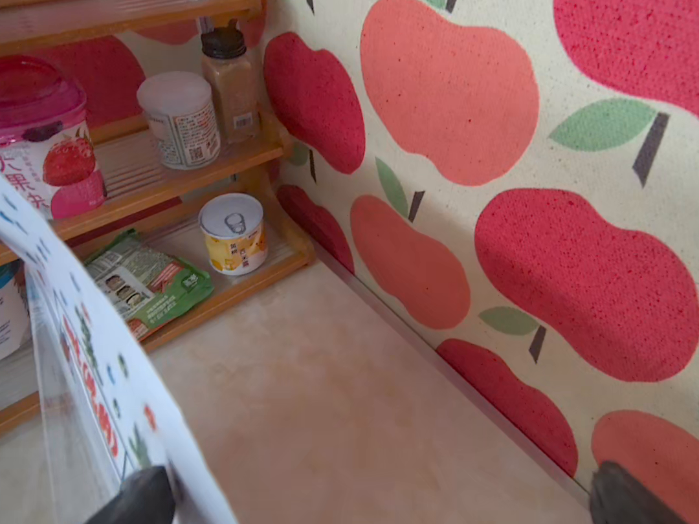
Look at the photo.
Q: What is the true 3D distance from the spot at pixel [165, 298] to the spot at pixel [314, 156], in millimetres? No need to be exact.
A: 238 millimeters.
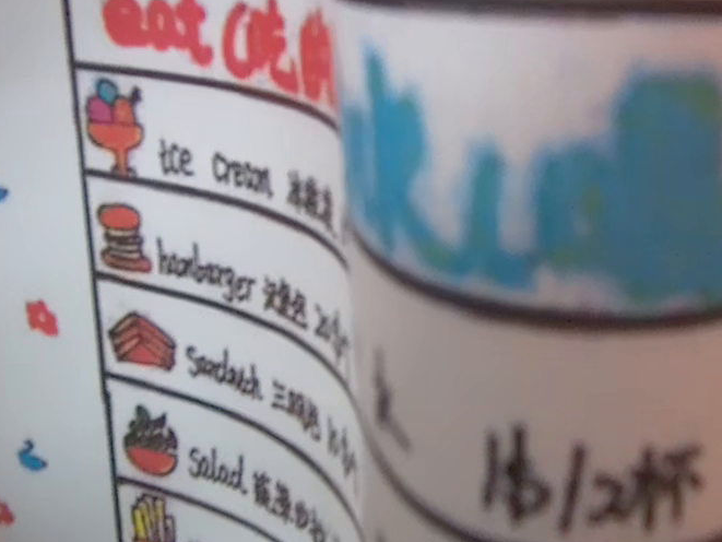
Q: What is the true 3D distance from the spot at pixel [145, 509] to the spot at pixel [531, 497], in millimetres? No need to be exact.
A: 109 millimeters.
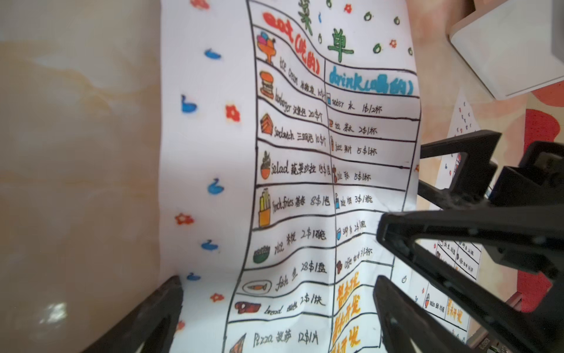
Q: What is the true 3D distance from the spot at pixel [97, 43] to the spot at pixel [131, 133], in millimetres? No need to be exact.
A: 34 millimeters.
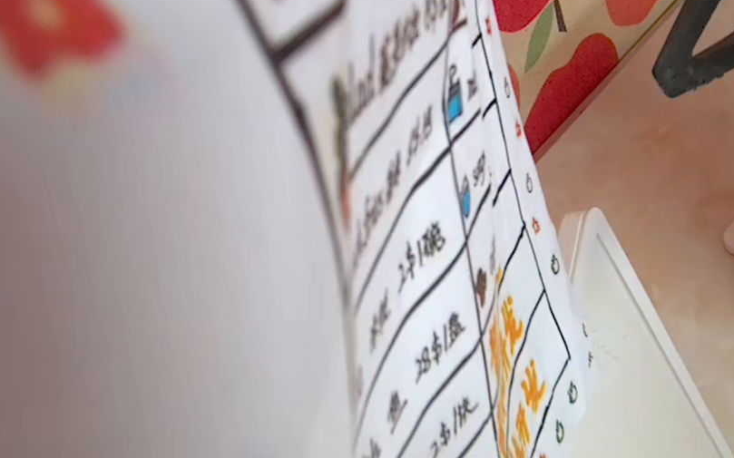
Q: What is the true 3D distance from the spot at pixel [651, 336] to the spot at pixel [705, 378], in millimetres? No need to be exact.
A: 248 millimeters.
